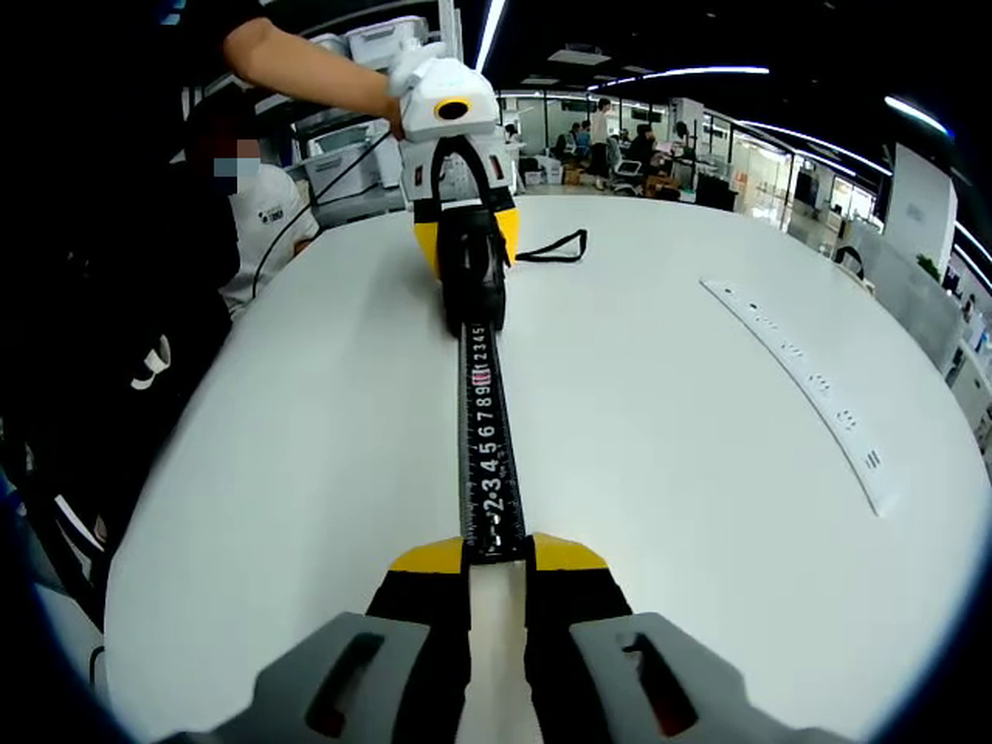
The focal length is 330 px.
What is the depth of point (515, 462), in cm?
15.9
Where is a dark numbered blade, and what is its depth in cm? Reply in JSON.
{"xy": [493, 533], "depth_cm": 11.8}
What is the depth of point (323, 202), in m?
1.125
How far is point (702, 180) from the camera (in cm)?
326.5
